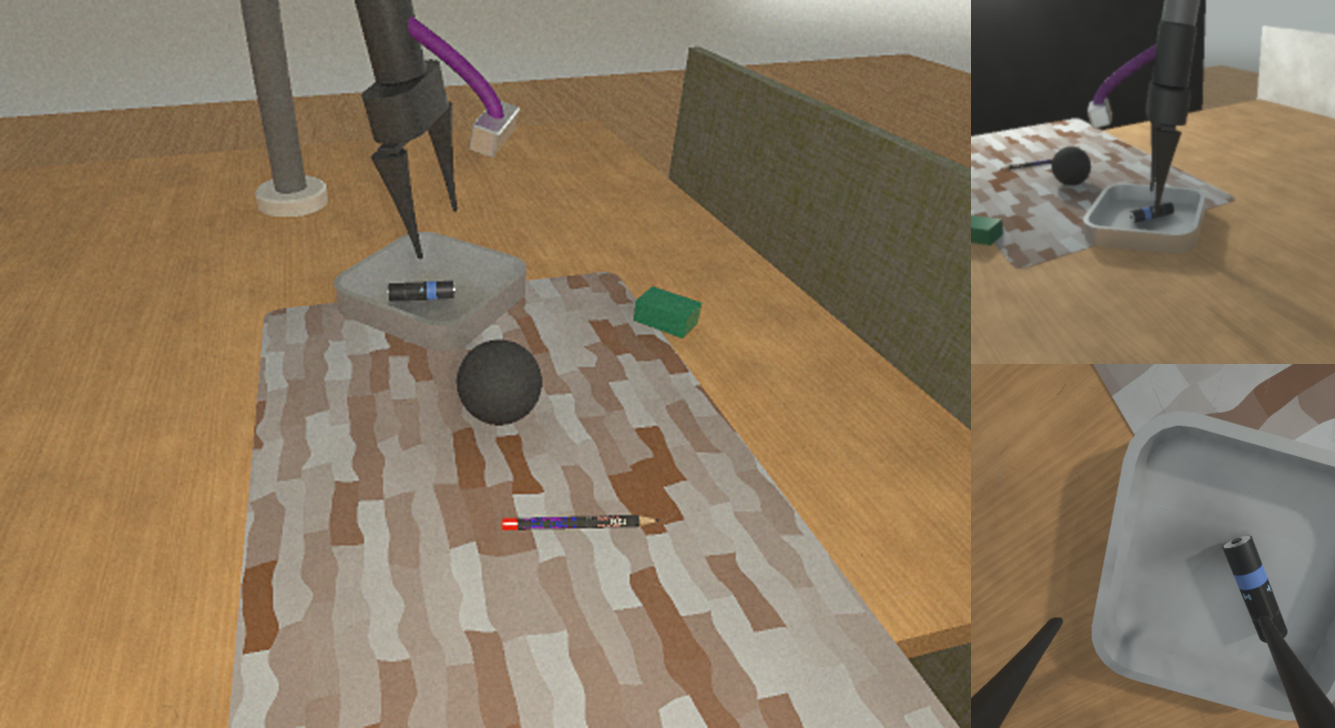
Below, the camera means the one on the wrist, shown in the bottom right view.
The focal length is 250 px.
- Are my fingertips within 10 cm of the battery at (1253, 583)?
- yes
